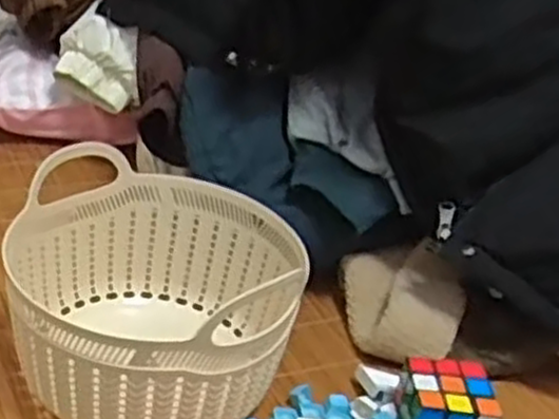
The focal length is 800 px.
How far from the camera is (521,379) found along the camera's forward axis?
2.424 ft

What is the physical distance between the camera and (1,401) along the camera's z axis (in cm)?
59.5

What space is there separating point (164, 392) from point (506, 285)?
1.047ft

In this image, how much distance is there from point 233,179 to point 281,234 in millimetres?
113

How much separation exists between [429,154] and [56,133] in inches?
18.23

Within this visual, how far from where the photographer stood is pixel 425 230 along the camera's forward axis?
2.411ft

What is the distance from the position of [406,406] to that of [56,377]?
27.7 centimetres

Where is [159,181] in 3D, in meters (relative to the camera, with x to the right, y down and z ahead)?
(-0.106, -0.025, 0.704)

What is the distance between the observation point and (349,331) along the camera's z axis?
755mm

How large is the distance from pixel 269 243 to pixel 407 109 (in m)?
0.16

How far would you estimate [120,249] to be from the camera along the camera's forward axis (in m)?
0.72

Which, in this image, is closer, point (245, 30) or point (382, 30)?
point (382, 30)

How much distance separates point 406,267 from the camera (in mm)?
777

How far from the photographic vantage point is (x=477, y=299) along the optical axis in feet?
2.42

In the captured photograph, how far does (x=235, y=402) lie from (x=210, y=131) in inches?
11.32

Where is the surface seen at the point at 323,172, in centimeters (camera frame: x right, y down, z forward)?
(3.8, -3.3, 75.5)

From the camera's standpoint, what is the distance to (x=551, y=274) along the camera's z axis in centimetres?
68.5

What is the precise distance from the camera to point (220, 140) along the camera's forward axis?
29.86 inches

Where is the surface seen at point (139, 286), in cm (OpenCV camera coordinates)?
(-13.0, 7.2, 73.4)
